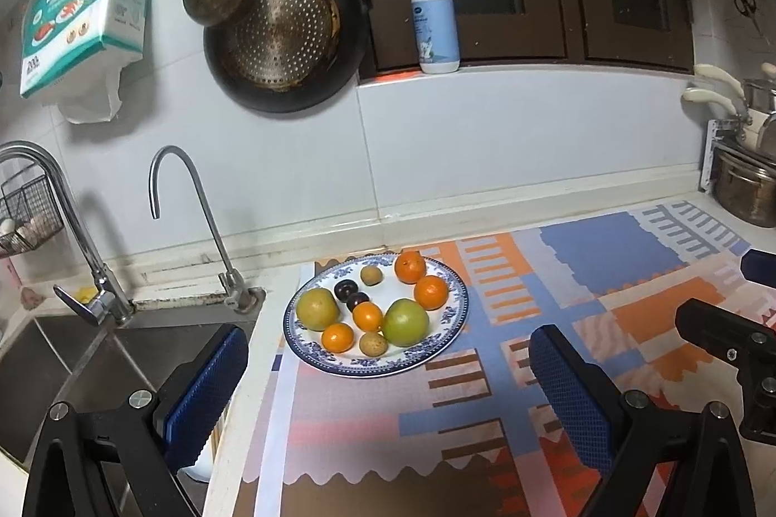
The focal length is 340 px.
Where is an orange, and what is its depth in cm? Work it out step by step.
Position in the image: (430, 292)
Edges: (419, 279), (443, 304)
Size in the image = √((443 - 419)² + (304 - 279)²) = 35 px
Actual size ≈ 4.0 cm
Distance = focal length · actual size / size in the image = 340 · 4.0 / 35 = 38.9 cm
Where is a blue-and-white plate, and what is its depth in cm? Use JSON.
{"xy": [446, 322], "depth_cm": 35.5}
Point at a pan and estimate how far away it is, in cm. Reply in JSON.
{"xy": [301, 43], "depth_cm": 36.7}
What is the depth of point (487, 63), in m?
0.49
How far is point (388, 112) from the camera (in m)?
0.46
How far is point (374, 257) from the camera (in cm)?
49.1
